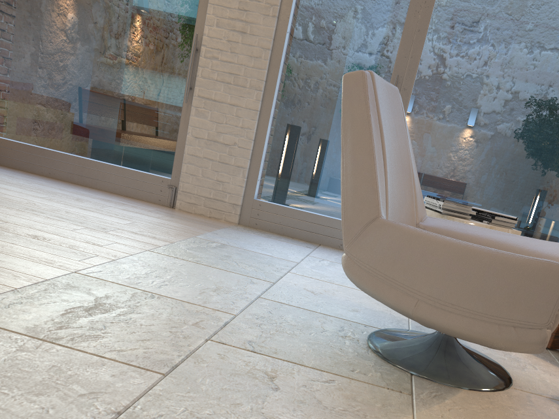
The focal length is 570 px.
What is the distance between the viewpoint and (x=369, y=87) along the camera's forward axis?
2.12 metres

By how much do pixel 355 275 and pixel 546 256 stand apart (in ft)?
2.99

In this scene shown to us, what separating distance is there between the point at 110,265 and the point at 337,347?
3.68 feet

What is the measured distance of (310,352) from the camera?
6.41ft

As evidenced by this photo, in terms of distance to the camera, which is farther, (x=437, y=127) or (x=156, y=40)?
(x=156, y=40)

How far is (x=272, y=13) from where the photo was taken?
4506mm

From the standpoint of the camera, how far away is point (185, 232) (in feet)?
12.5

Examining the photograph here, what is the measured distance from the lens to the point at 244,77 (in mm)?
4576

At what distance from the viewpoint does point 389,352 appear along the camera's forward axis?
6.79 feet

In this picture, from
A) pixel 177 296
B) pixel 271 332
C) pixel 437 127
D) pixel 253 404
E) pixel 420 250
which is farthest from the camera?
pixel 437 127

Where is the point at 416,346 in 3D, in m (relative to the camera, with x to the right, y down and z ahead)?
(0.53, 0.52, 2.11)

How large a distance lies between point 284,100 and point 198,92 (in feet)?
2.18

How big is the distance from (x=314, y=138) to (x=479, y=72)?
4.22ft

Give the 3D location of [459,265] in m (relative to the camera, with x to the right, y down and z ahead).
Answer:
(0.54, 0.17, 1.69)

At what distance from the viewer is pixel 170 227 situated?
3.87 meters

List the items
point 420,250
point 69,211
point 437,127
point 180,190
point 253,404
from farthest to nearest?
point 180,190, point 437,127, point 69,211, point 420,250, point 253,404

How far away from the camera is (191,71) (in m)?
4.63

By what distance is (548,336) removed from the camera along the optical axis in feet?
5.16

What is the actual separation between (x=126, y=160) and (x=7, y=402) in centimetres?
385

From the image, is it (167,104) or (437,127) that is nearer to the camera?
(437,127)

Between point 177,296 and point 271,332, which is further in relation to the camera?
point 177,296

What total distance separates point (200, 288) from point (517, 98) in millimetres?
2951

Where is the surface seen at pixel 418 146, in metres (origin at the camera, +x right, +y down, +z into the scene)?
(1.05, -0.47, 4.43)
